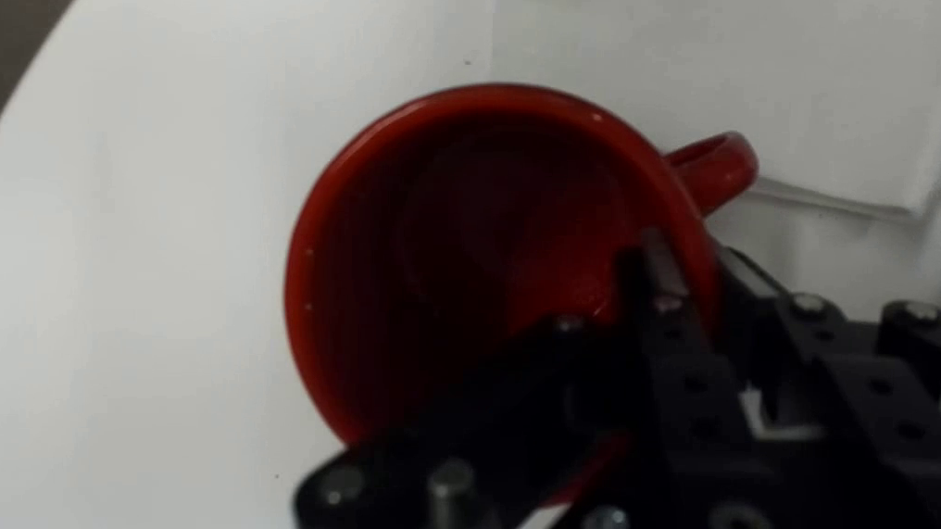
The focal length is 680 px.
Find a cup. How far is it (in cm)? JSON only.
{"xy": [460, 254], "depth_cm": 20.6}
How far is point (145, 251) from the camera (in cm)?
25.8
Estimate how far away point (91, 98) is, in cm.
25.3
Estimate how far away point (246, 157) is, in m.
0.252
